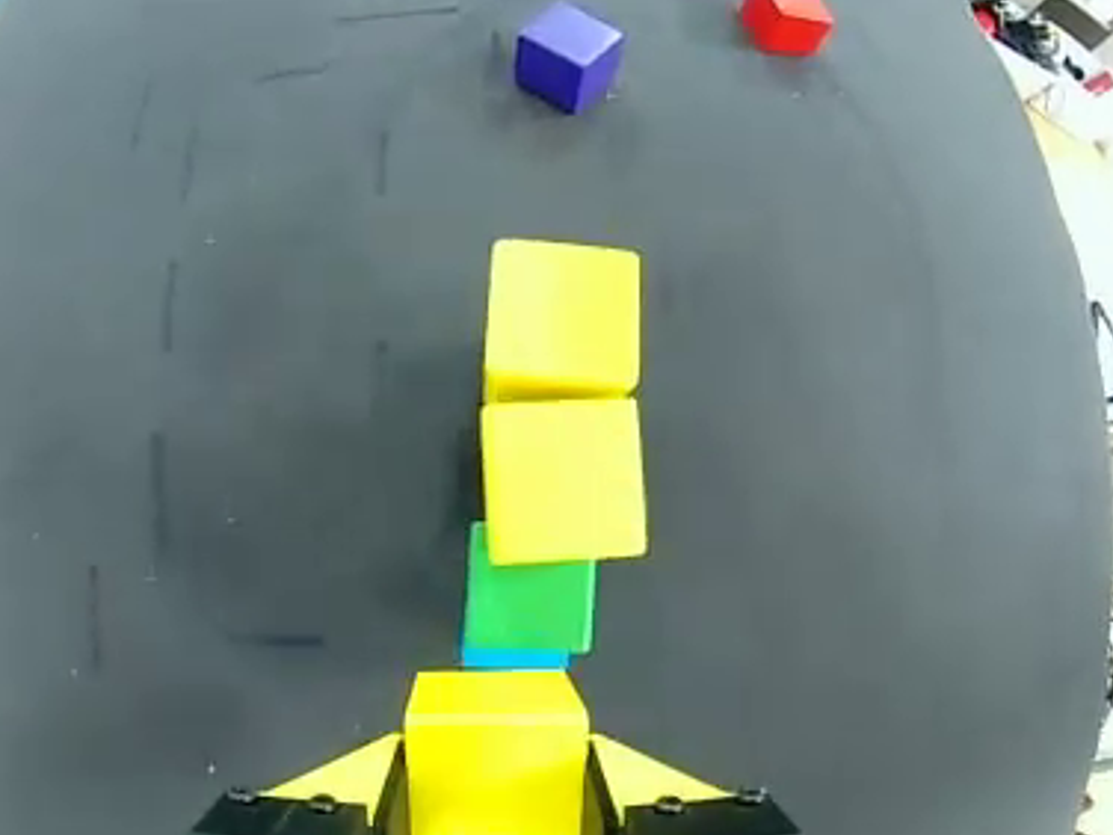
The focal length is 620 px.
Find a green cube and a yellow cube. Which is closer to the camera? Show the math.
Green cube: at (519, 605), depth ≈ 14.6 cm
Yellow cube: at (566, 300), depth ≈ 11.9 cm
Compare the depths: 11.9 < 14.6
Closer: yellow cube
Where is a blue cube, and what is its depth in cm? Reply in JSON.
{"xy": [566, 48], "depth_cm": 18.4}
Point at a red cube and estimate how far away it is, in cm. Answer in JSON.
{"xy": [782, 13], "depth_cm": 18.8}
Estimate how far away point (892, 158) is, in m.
0.217
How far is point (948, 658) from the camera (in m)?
0.206
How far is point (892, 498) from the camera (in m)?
0.209
